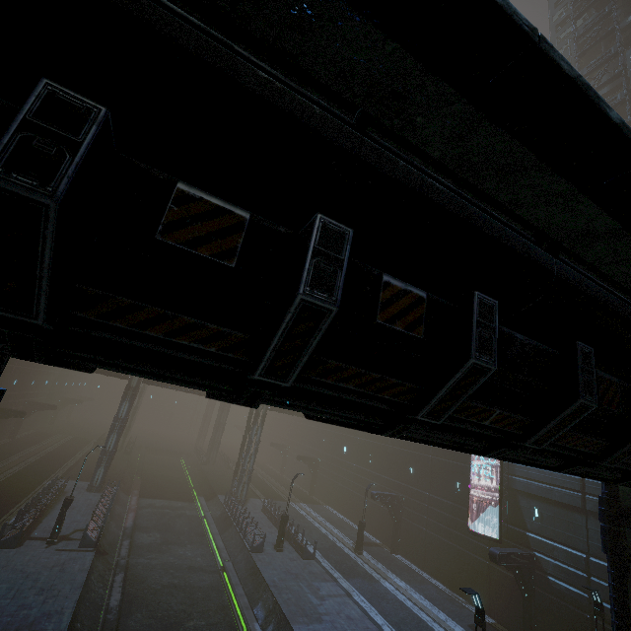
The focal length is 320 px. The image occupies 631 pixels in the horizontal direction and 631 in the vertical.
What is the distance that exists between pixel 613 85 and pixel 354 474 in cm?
5858

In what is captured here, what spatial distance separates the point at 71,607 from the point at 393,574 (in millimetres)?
21473

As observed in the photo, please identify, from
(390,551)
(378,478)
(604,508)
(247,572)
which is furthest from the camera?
(378,478)

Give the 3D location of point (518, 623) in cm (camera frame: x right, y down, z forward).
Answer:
(1282, 1950, 1997)

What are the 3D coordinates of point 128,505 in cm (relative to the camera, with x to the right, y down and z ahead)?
(-1701, 1728, 2872)

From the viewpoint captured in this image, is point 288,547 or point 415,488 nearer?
point 288,547

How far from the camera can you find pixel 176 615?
16.8m

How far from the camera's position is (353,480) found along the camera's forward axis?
126 ft

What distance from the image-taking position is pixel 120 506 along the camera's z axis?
29.0 metres

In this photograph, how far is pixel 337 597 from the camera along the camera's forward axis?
778 inches

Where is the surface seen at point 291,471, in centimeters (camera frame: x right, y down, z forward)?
(-412, 2664, 5378)

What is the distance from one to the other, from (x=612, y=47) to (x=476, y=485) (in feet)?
176

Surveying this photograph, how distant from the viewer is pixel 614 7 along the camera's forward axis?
40.0 m

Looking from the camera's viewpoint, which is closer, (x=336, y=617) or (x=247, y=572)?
(x=336, y=617)

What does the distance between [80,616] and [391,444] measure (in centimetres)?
2761

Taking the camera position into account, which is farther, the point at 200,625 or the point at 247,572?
the point at 247,572

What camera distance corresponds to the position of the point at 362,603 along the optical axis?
19.7 m

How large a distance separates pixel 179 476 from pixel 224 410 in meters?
11.8

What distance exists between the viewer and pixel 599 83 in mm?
41688

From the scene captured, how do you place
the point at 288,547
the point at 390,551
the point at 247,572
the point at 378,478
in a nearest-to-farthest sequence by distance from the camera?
the point at 247,572, the point at 288,547, the point at 390,551, the point at 378,478

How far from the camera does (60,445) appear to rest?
43.3 meters

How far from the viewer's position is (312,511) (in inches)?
1469

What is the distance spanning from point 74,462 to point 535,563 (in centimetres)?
4497
